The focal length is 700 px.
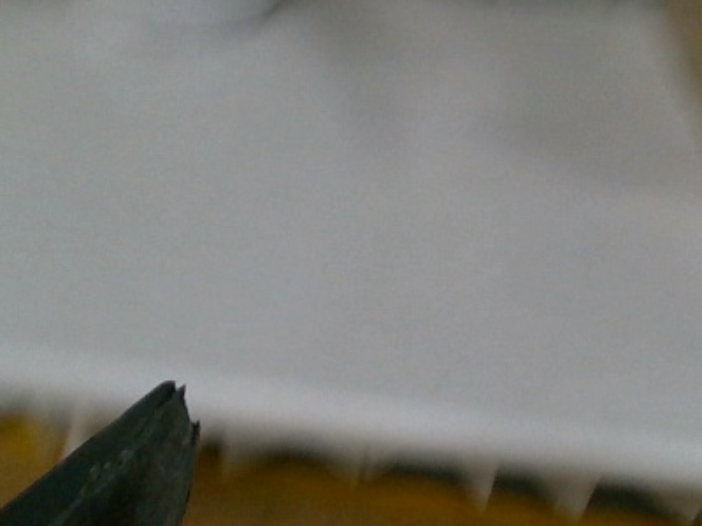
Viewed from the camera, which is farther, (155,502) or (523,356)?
(523,356)

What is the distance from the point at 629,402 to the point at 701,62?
0.994 ft

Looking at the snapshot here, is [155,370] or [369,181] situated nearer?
[155,370]

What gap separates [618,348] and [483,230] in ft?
0.317

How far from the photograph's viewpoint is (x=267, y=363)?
11.20 inches

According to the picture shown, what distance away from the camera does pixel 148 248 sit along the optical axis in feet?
1.119

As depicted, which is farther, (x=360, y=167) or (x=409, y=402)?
(x=360, y=167)

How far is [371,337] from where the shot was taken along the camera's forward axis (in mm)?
297

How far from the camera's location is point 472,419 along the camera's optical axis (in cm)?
26.4

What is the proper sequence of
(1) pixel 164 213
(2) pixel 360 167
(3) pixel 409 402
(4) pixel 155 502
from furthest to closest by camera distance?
(2) pixel 360 167, (1) pixel 164 213, (3) pixel 409 402, (4) pixel 155 502

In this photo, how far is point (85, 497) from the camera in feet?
0.246

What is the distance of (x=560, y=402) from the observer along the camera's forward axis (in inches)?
10.65

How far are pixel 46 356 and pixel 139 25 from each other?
31.4 centimetres

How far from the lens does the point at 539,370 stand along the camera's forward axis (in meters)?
0.283

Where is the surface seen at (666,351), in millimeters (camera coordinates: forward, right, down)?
(294, 137, 39)

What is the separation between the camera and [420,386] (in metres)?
0.276

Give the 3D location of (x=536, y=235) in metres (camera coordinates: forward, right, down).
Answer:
(0.358, 0.096, -0.014)

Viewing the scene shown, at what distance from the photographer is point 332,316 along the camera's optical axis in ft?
1.004

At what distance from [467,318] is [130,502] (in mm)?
237

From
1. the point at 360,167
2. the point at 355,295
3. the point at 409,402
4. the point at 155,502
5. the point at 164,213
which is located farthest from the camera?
the point at 360,167

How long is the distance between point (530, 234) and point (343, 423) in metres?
0.153

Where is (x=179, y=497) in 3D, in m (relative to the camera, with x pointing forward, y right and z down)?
(0.095, -0.023, 0.031)

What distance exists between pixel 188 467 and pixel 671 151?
414 millimetres
